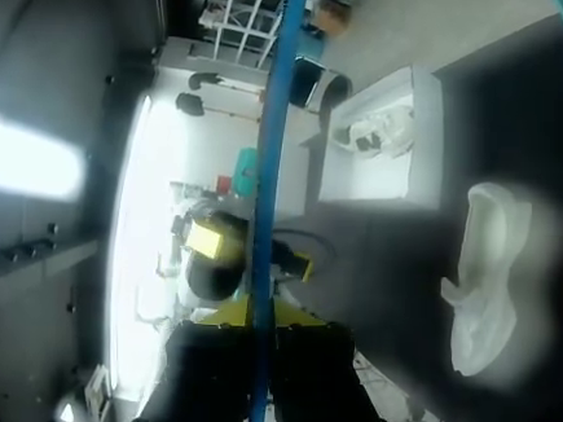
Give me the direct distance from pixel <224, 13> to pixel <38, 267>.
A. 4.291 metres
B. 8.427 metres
A
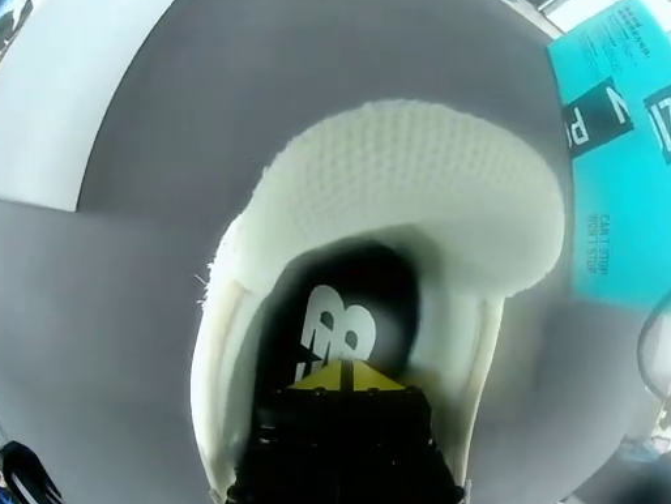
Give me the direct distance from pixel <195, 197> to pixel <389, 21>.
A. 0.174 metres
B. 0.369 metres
A
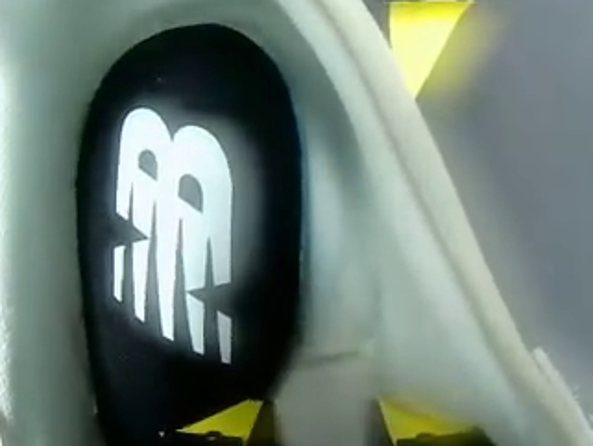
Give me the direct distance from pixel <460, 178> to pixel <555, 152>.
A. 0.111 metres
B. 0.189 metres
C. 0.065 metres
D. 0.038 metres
D
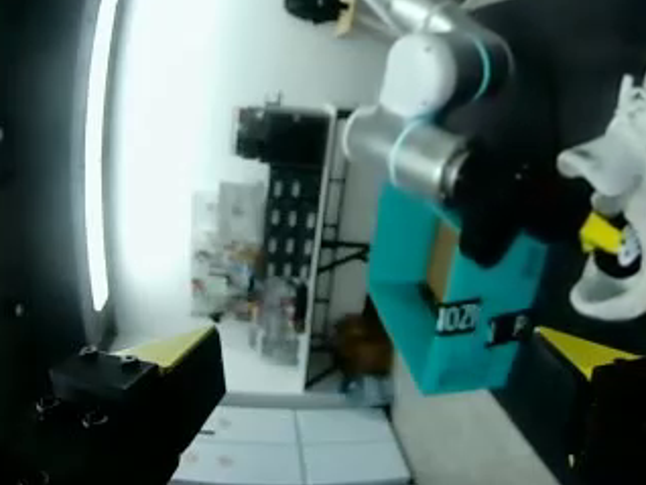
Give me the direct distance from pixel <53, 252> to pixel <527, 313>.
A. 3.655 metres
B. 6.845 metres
A
